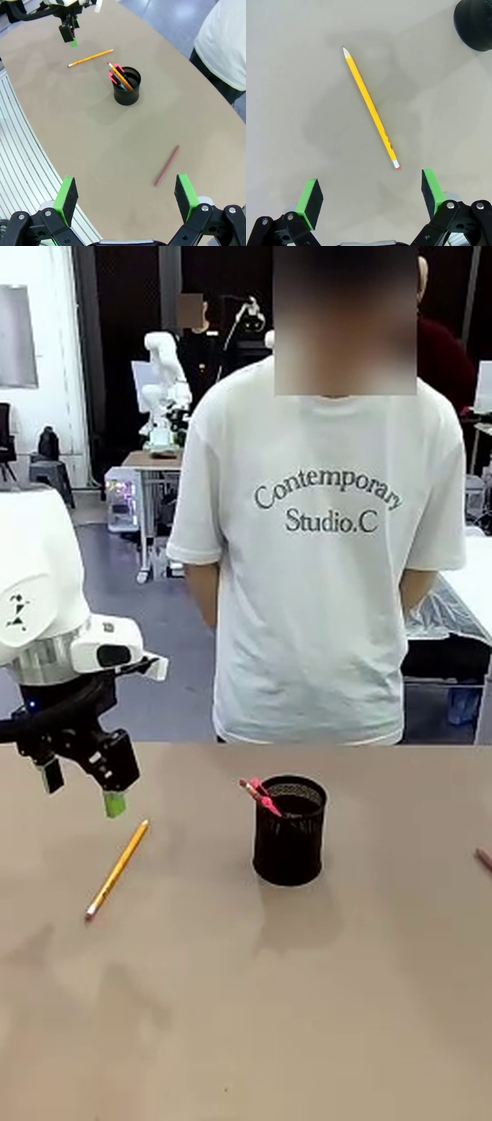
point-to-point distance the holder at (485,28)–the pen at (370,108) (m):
0.172
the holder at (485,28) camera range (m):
0.158
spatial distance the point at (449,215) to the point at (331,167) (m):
0.207
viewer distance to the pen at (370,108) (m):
0.237
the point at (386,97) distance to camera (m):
0.241
